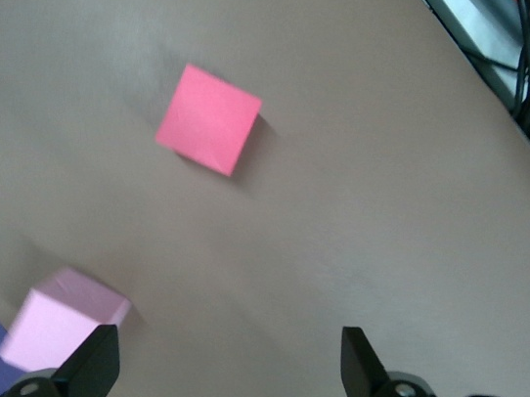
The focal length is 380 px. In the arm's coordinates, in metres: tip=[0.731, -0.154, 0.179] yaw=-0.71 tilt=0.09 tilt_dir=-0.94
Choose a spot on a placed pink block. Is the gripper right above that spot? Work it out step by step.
Placed pink block: at (209, 117)
Spot straight below the gripper: (225, 252)
Error right in the picture ≈ -0.009 m
Error up in the picture ≈ 0.113 m
Picture right, in the arm's axes = (cos(yaw), sin(yaw)) = (cos(-0.71), sin(-0.71)) = (0.758, -0.652)
Picture up, in the arm's axes = (-sin(yaw), cos(yaw)) = (0.652, 0.758)
Move = error right × picture right + error up × picture up = -0.009 × (0.758, -0.652) + 0.113 × (0.652, 0.758) = (0.067, 0.092) m
Goal = tip + move = (0.731, -0.154) + (0.067, 0.092) = (0.798, -0.062) m
Length of the move = √(0.067² + 0.092²) = 0.114 m
Lined up (within 0.02 m)? 0.114 ≥ 0.02, so no
